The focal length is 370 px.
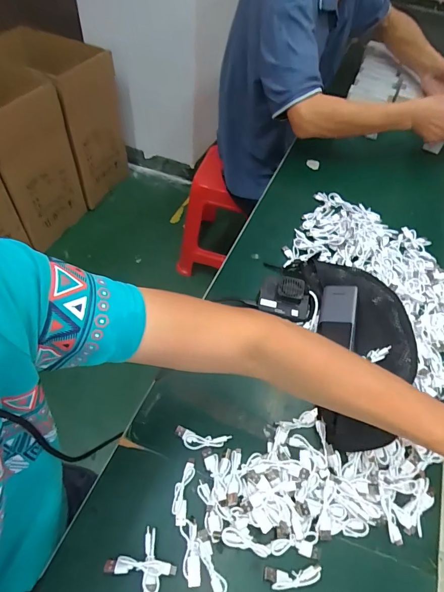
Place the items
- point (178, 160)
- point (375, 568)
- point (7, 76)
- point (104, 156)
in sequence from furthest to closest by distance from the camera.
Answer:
point (178, 160) > point (104, 156) > point (7, 76) > point (375, 568)

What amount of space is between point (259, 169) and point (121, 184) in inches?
34.54

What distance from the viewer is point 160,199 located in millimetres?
1705

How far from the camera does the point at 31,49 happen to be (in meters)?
1.25

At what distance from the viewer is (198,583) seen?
0.39 metres

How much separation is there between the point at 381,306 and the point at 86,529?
0.51 meters

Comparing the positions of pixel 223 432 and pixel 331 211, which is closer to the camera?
pixel 223 432

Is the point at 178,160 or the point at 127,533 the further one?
the point at 178,160

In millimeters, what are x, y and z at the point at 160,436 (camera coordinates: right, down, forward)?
(-81, 186, 483)

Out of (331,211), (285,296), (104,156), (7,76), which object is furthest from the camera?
(104,156)

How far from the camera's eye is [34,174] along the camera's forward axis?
1335 millimetres

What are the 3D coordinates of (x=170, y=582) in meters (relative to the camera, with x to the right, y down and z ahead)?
(-0.054, 0.305, 0.390)

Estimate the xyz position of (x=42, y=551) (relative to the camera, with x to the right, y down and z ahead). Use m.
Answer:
(-0.217, 0.309, 0.444)

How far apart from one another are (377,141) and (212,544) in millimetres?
947

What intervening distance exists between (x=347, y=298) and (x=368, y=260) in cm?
15.4

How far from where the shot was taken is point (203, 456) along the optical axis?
467 mm

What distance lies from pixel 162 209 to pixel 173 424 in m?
1.33

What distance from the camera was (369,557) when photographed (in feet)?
1.38

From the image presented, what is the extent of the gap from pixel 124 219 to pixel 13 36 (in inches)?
28.44

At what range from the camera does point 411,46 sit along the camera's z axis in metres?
1.03

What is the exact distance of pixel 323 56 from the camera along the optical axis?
0.88 metres

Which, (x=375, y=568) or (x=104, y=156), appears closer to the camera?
(x=375, y=568)

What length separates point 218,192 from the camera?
1.19m
